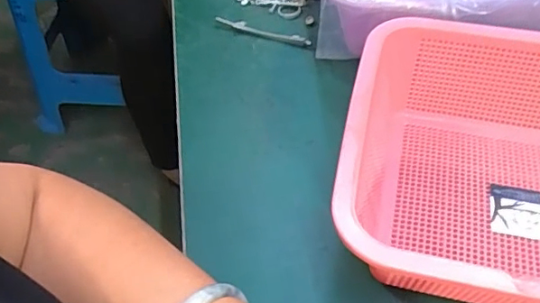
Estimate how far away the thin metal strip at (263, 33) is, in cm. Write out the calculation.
Edges: (215, 19), (311, 44)
Actual span ≈ 10.1 cm
Span in the image = sqrt((311 - 215)^2 + (44 - 19)^2) = 99 px
Focal length ≈ 530 px
Depth = focal length * actual span / span in the image = 530 * 10.1 / 99 = 54.1 cm
